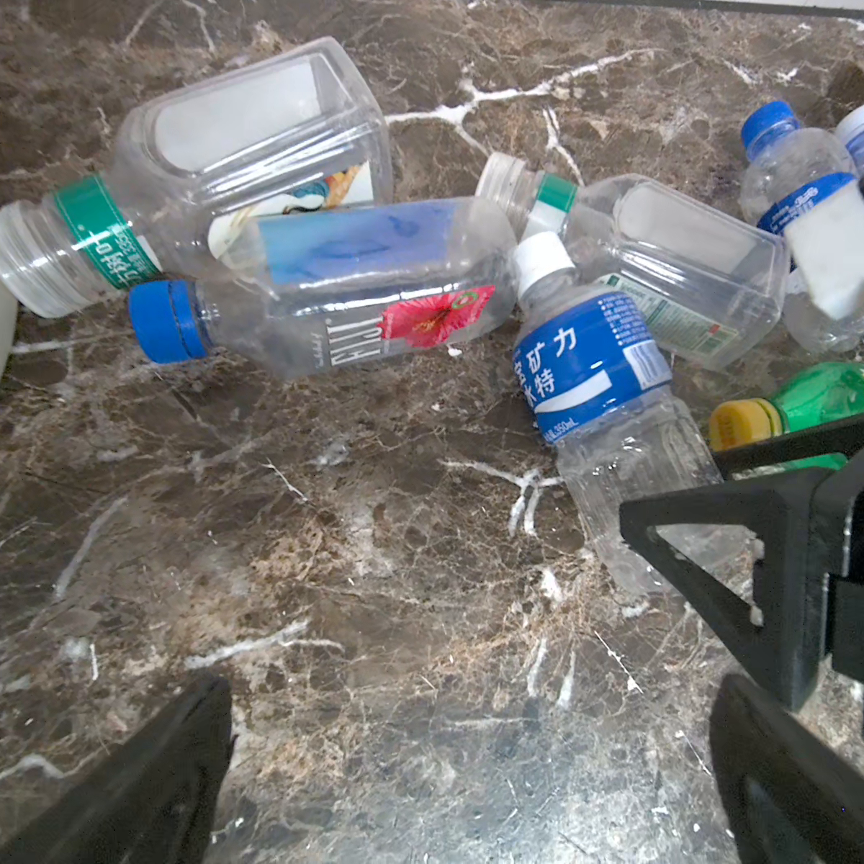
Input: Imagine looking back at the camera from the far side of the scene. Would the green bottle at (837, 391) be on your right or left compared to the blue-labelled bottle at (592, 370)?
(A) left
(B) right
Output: A
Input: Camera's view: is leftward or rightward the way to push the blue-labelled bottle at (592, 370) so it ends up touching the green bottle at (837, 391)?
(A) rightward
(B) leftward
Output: A
